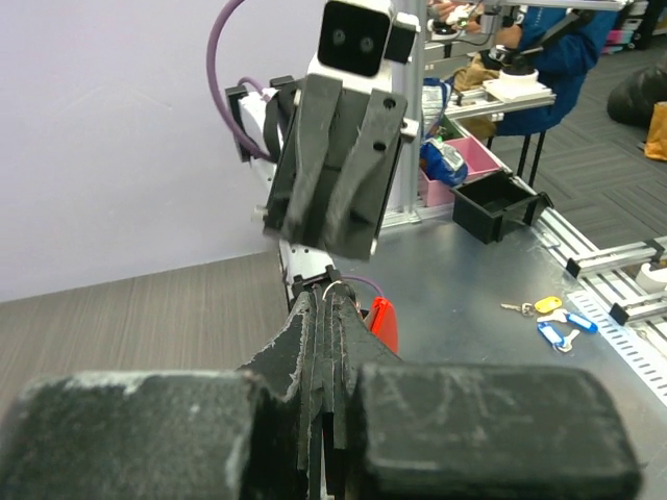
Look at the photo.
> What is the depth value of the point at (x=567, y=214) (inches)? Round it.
84 inches.
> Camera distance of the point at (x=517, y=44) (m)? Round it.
1.22 meters.
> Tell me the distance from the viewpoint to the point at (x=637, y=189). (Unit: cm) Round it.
225 centimeters.
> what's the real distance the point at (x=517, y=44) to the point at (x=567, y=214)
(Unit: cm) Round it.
120 centimeters.
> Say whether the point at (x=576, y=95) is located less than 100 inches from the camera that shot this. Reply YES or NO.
YES.
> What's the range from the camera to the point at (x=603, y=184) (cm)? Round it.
230 centimeters.
